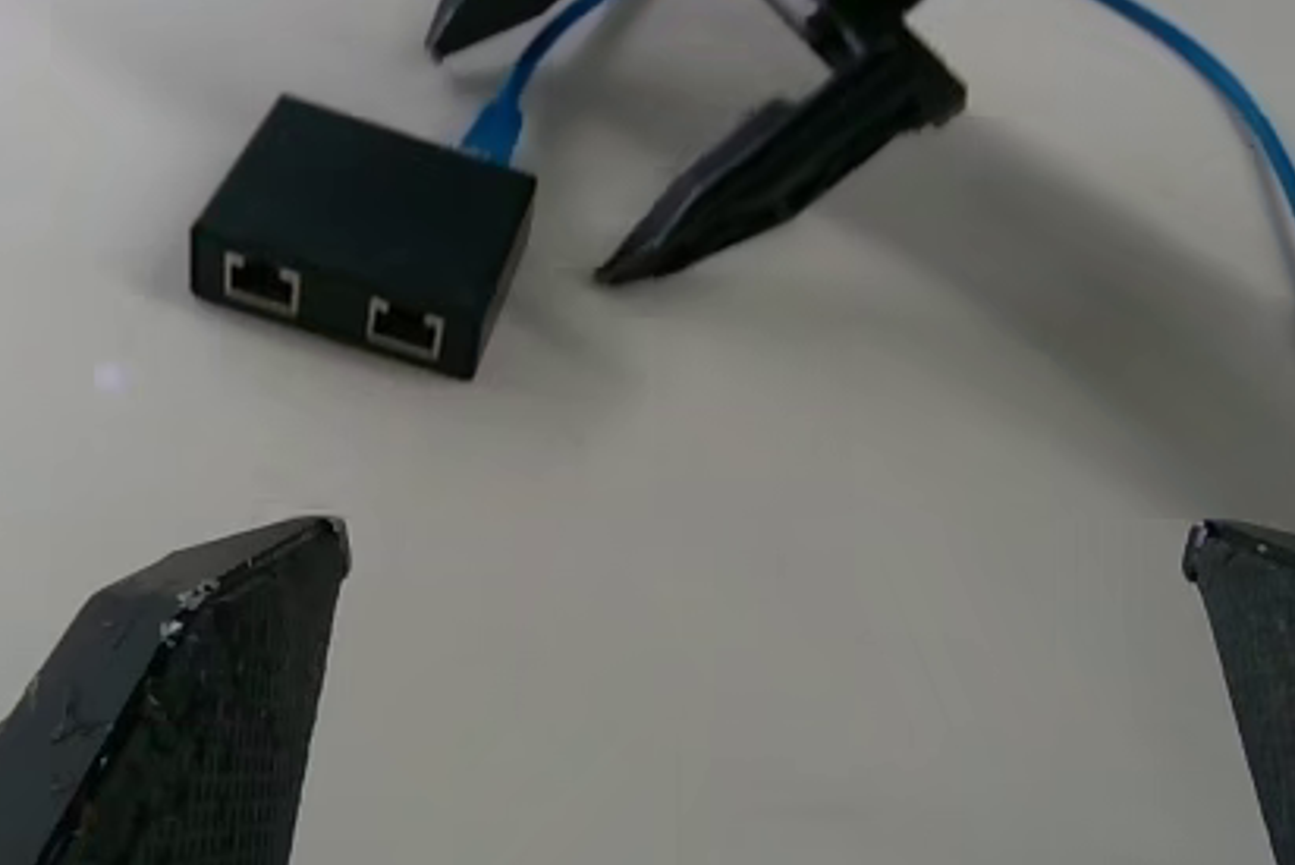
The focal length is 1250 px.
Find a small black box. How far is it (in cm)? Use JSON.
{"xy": [350, 231], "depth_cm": 22.4}
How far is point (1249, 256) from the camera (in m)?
0.314
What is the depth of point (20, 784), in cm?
6.2
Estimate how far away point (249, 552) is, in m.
0.084
